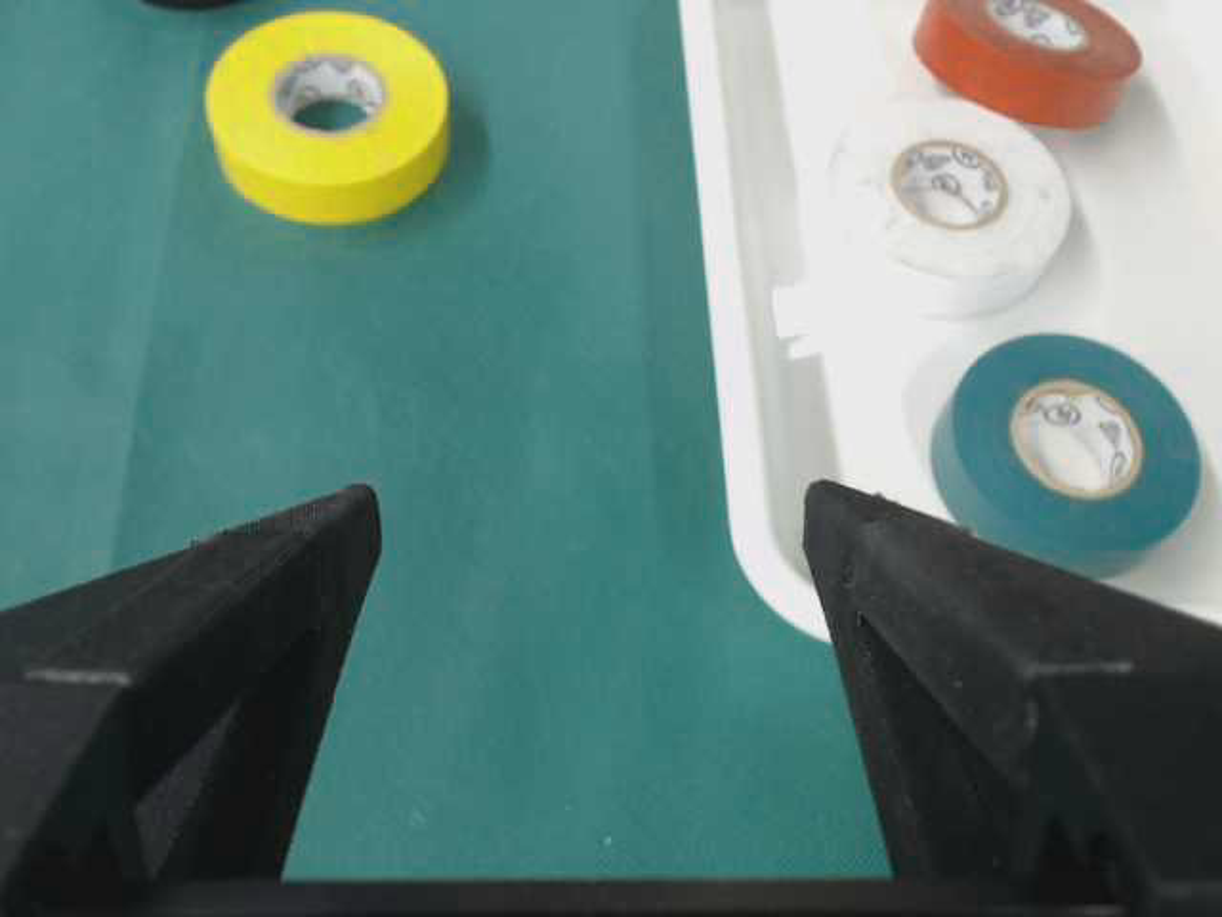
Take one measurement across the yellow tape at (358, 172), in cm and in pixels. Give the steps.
Real size ≈ 7.2 cm
Edge pixels: (209, 117), (447, 117)
Apparent size = 447 − 209 = 238 px
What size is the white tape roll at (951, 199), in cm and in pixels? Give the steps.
Real size ≈ 7.5 cm
Edge pixels: (835, 208), (1072, 208)
Apparent size = 1072 − 835 = 237 px
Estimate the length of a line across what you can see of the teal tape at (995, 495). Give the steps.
Real size ≈ 7.1 cm
Edge pixels: (946, 410), (1196, 493)
Apparent size = √((1196 − 946)² + (493 − 410)²) = 263 px
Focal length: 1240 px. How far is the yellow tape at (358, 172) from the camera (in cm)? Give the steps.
Distance from the camera = focal length × real size ÷ apparent size = 1240 × 7.2 ÷ 238 = 37.5 cm
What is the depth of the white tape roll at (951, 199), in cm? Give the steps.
Distance from the camera = focal length × real size ÷ apparent size = 1240 × 7.5 ÷ 237 = 39.2 cm
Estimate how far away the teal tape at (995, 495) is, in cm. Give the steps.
Distance from the camera = focal length × real size ÷ apparent size = 1240 × 7.1 ÷ 263 = 33.5 cm
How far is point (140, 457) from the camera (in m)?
0.336
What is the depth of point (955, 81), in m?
0.414
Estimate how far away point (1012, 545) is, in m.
0.340
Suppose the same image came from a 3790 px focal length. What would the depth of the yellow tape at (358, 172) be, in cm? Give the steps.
Distance from the camera = focal length × real size ÷ apparent size = 3790 × 7.2 ÷ 238 = 114.7 cm
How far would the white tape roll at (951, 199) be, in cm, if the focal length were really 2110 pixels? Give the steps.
Distance from the camera = focal length × real size ÷ apparent size = 2110 × 7.5 ÷ 237 = 66.8 cm
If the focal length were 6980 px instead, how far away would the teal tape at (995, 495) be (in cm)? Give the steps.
Distance from the camera = focal length × real size ÷ apparent size = 6980 × 7.1 ÷ 263 = 188.4 cm
